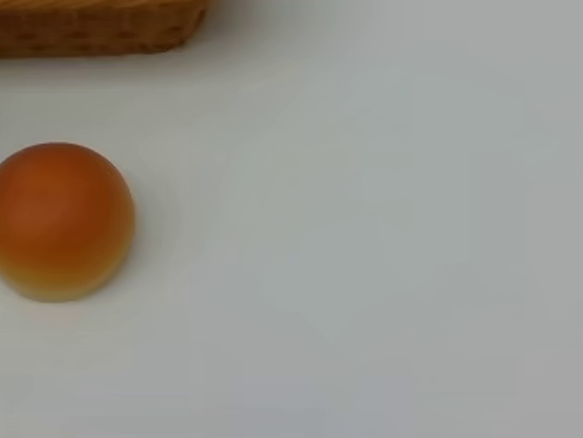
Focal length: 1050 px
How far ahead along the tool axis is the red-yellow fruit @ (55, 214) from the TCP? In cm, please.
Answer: Around 27.6 cm forward.
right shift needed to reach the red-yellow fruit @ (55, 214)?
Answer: No.
